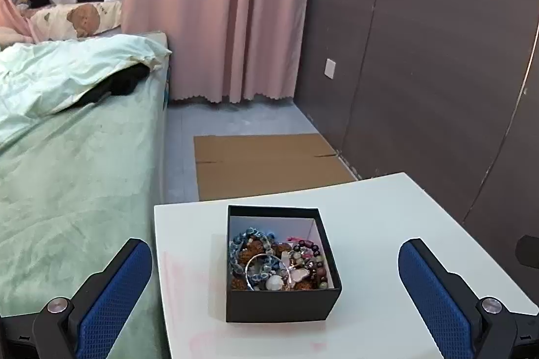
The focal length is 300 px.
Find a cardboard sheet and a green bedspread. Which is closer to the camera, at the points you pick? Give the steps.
Cardboard sheet: pixel (234, 165), depth ≈ 128.6 cm
Green bedspread: pixel (65, 210), depth ≈ 34.2 cm
Comparison: 34.2 < 128.6
Answer: green bedspread
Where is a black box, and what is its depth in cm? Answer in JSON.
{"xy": [255, 306], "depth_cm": 24.5}
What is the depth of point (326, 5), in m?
1.47
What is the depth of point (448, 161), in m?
0.80
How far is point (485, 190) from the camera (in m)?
0.67
